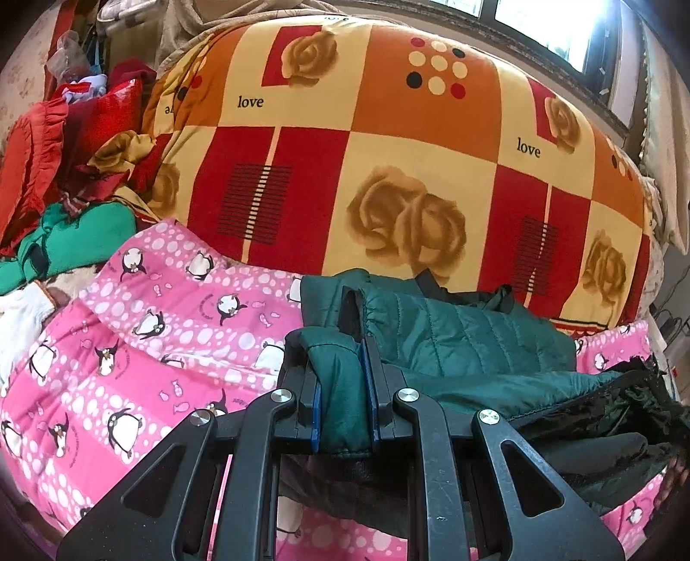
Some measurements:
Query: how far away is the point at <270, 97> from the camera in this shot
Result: 0.386 m.
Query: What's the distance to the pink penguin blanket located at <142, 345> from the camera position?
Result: 0.263 m.
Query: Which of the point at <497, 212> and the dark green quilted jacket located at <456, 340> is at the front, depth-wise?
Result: The dark green quilted jacket located at <456, 340>.
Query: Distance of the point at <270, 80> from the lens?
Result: 0.371 m.
